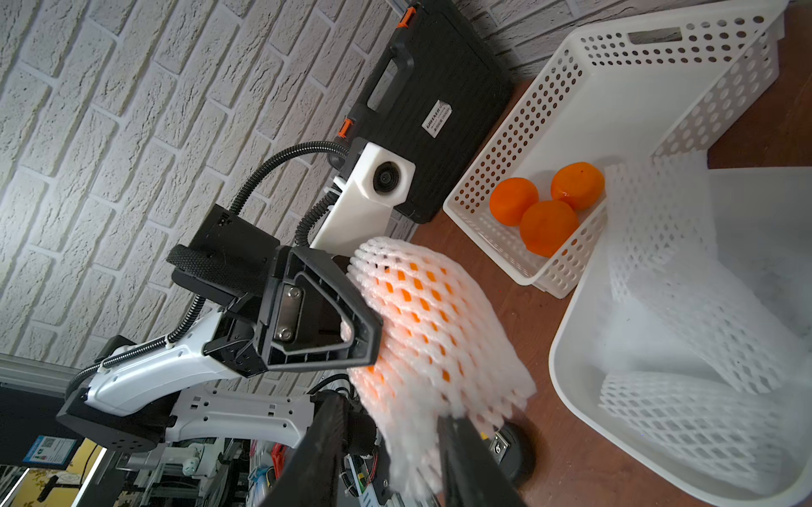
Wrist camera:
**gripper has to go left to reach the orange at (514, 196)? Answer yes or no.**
no

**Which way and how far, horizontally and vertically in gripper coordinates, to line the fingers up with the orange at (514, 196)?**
right 18.4 centimeters and down 4.0 centimeters

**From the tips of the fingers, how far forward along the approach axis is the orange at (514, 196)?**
36.4 centimeters

